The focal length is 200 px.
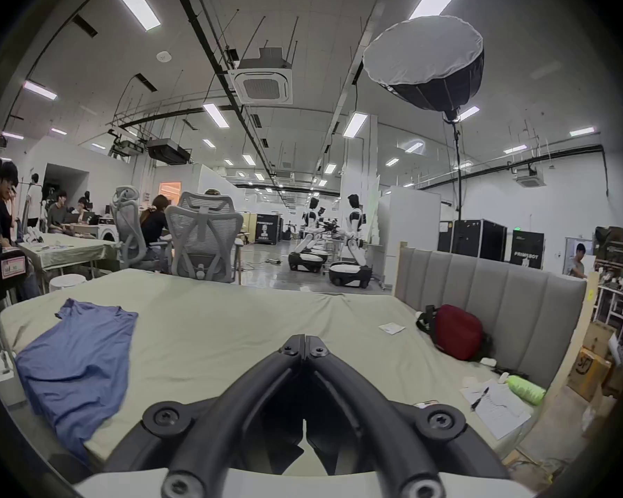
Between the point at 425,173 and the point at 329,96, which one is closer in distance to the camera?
the point at 329,96

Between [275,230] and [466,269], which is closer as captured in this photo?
[466,269]

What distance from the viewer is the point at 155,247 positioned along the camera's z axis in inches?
60.21

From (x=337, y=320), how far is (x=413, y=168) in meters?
7.645

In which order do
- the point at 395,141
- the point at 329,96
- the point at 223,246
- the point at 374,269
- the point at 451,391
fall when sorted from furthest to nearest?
the point at 395,141 > the point at 329,96 > the point at 374,269 > the point at 223,246 > the point at 451,391

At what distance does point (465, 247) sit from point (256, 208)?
22.882ft

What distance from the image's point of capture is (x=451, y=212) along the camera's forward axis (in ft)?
20.226

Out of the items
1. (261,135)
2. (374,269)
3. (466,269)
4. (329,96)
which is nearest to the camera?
(466,269)

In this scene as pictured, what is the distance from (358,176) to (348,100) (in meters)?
2.423

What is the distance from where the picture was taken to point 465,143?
4.803 meters

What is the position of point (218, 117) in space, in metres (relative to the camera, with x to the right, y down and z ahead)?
(-2.165, -3.075, 3.632)

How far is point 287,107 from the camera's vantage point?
5.287 metres

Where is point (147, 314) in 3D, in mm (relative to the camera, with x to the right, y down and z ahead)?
(-660, 263, 586)

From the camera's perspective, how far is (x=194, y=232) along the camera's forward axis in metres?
1.091

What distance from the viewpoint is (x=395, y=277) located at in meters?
1.262

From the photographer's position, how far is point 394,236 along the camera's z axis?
3.130 metres

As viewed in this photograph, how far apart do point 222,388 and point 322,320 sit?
53.3cm

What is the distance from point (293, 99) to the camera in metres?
4.868

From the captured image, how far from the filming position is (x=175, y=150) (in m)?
5.091

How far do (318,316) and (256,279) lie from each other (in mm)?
2401

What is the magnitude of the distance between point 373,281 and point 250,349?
3.418m

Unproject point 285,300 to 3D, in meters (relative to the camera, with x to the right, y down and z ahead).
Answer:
(-0.140, 0.276, 1.032)

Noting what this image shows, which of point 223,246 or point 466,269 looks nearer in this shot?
point 466,269
